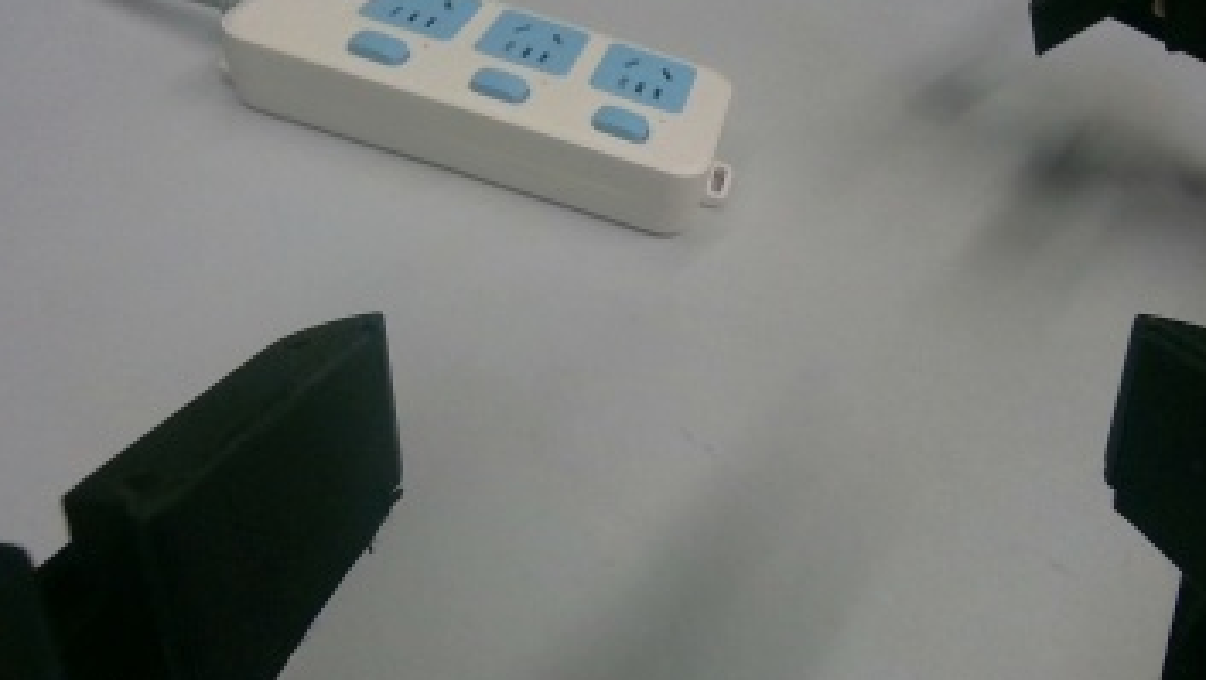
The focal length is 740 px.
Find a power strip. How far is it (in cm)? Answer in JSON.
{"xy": [435, 73], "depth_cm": 24.3}
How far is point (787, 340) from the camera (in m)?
0.241
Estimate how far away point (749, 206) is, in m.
0.282
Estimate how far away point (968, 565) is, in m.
0.201
